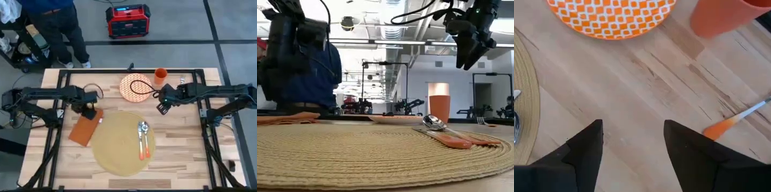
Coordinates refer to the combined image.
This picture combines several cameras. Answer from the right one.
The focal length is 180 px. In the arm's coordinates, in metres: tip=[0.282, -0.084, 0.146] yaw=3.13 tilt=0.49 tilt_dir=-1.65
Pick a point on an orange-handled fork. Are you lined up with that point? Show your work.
Orange-handled fork: pixel (747, 112)
Going straight down, the gripper lands at: (622, 123)
Gap right in the picture ≈ 0.197 m
Gap up in the picture ≈ 0.018 m
Picture right, in the arm's axes = (cos(yaw), sin(yaw)) = (cos(3.13), sin(3.13)) = (-1.000, 0.012)
Picture up, in the arm's axes = (-sin(yaw), cos(yaw)) = (-0.012, -1.000)
Move = gap right × picture right + gap up × picture up = 0.197 × (-1.000, 0.012) + 0.018 × (-0.012, -1.000) = (-0.197, -0.016) m
Target = tip + move = (0.282, -0.084) + (-0.197, -0.016) = (0.085, -0.100) m
Length of the move = √((-0.197)² + (-0.016)²) = 0.198 m
Lined up (within 0.02 m)? 0.198 ≥ 0.02, so no
